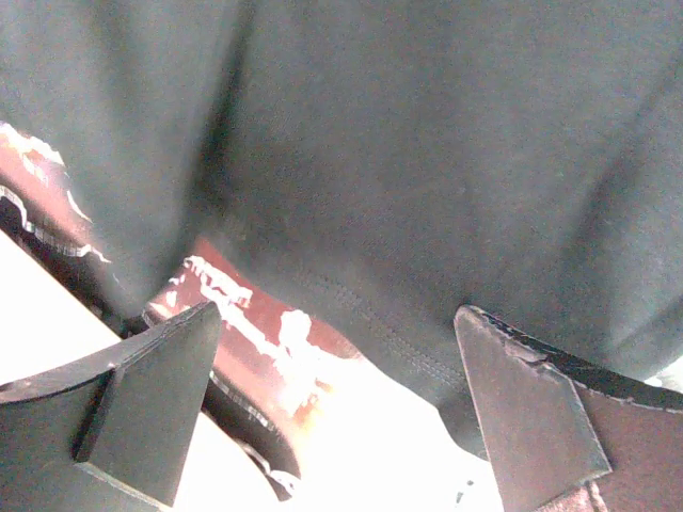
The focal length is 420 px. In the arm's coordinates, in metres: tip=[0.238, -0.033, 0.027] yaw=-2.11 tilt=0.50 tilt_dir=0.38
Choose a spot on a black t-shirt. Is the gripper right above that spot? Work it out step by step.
Black t-shirt: pixel (448, 160)
Where the gripper would land: (355, 288)
Gap right in the picture ≈ 0.027 m
Gap up in the picture ≈ 0.054 m
Picture right, in the arm's axes = (cos(yaw), sin(yaw)) = (cos(-2.11), sin(-2.11)) = (-0.513, -0.858)
Picture up, in the arm's axes = (-sin(yaw), cos(yaw)) = (0.858, -0.513)
Move = gap right × picture right + gap up × picture up = 0.027 × (-0.513, -0.858) + 0.054 × (0.858, -0.513) = (0.032, -0.051) m
New position = tip + move = (0.238, -0.033) + (0.032, -0.051) = (0.270, -0.084) m
Distance to move = √(0.032² + (-0.051)²) = 0.060 m
Lined up (within 0.02 m)? 0.060 ≥ 0.02, so no
